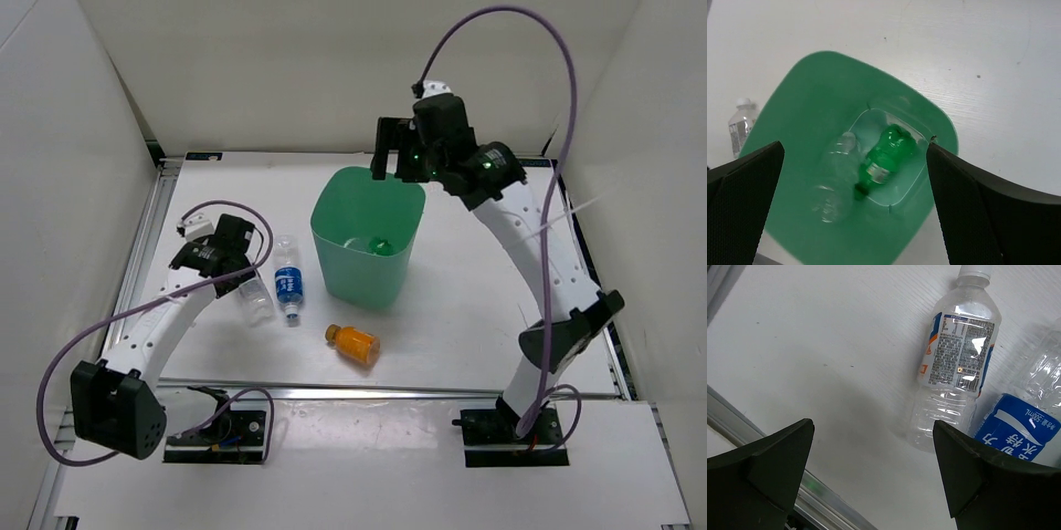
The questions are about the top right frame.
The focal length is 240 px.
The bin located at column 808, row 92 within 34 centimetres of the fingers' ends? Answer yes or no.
Yes.

